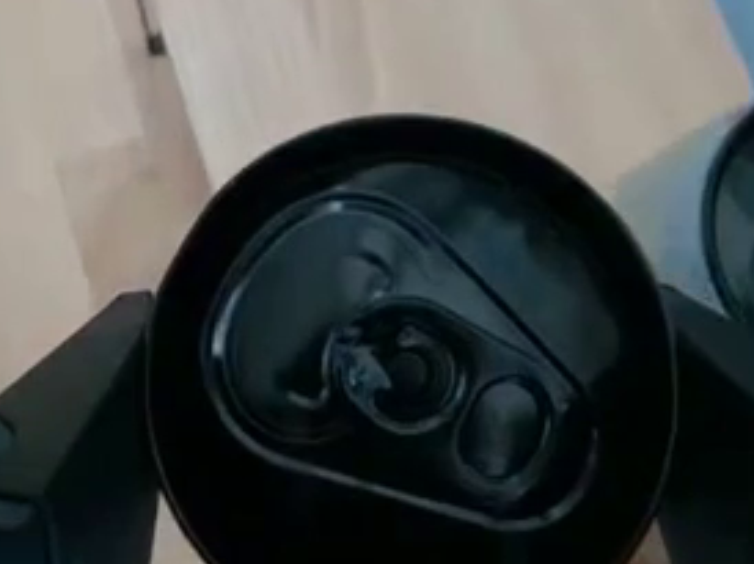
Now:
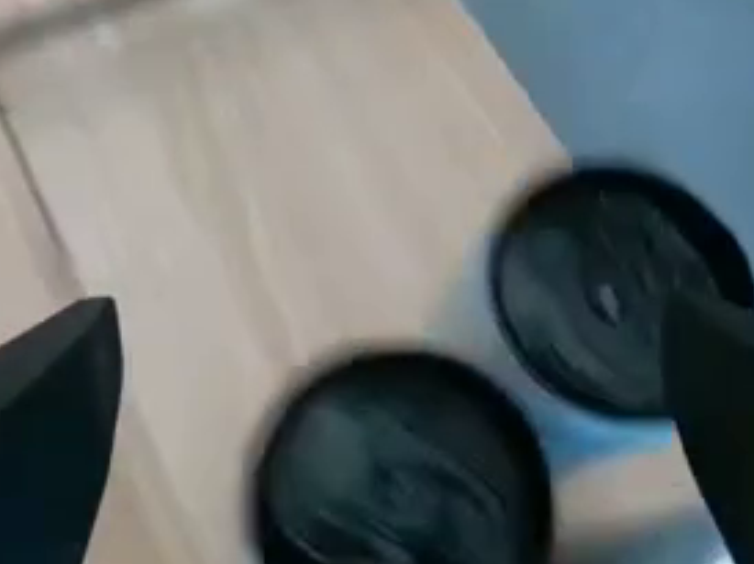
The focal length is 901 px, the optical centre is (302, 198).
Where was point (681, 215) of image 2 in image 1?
out of view
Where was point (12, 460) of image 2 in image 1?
on the gripper
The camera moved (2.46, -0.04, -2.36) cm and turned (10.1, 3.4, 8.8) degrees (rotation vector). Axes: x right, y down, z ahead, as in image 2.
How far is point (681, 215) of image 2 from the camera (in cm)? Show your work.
In image 1: out of view, so can't triangulate
Estimated depth ~ 18.3 cm
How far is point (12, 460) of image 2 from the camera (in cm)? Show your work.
In image 1: it moves with the camera, so can't triangulate
Estimated depth ~ 7.3 cm
